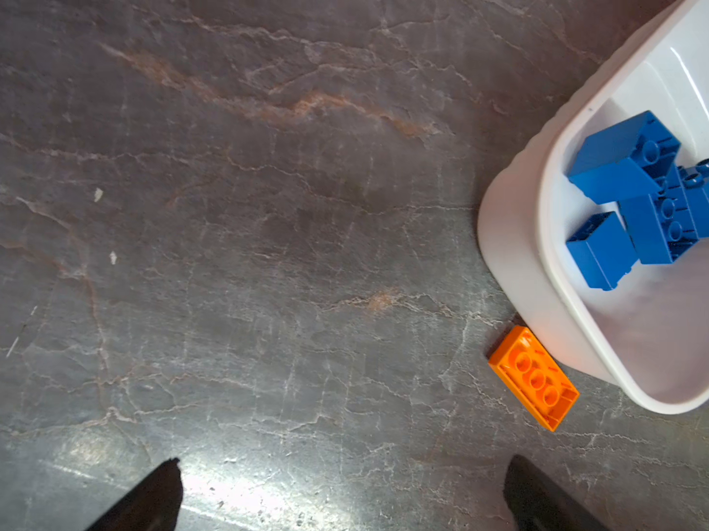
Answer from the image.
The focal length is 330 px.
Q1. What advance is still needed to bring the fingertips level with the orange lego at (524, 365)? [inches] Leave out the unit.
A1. 4.3

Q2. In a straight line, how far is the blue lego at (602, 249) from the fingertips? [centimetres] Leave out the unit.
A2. 22.6

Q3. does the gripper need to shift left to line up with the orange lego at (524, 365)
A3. no

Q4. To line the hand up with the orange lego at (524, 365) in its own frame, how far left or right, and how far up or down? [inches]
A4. right by 4.7 / down by 2.0

